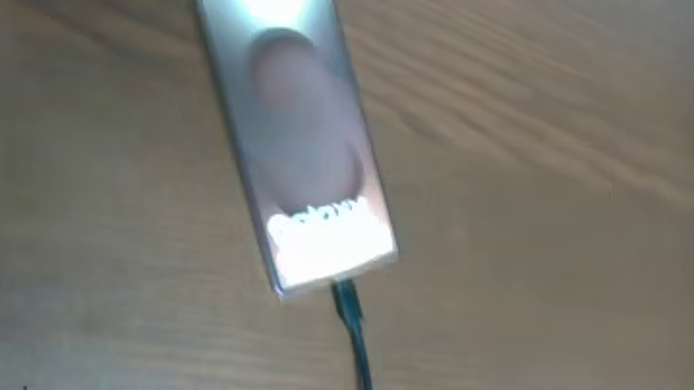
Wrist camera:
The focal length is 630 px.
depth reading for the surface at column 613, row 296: 17.9 inches.
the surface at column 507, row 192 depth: 16.3 inches.
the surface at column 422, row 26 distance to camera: 15.6 inches.
